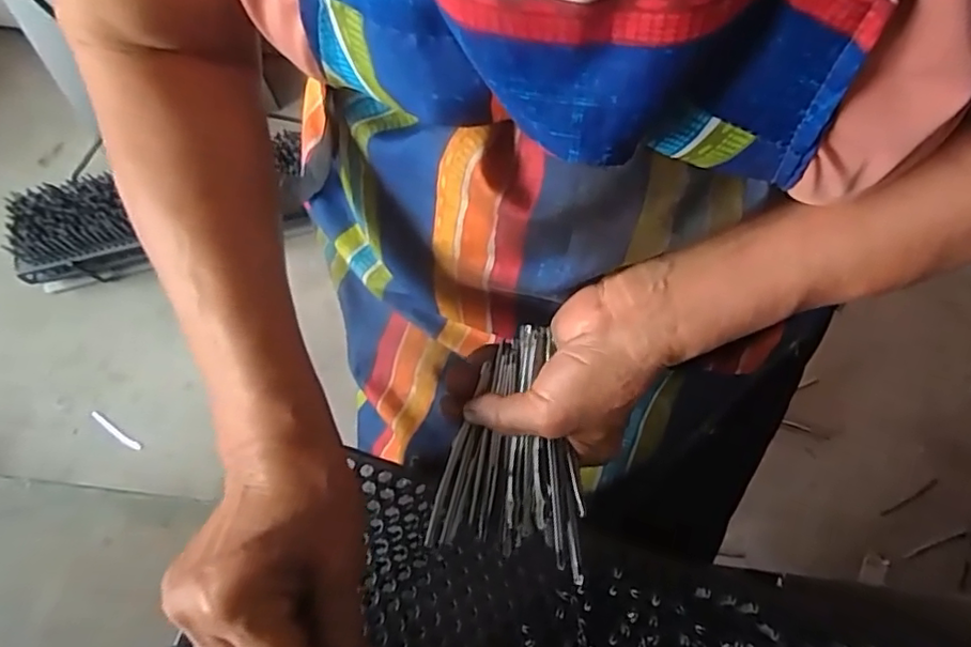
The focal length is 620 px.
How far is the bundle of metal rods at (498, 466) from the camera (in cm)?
34.5
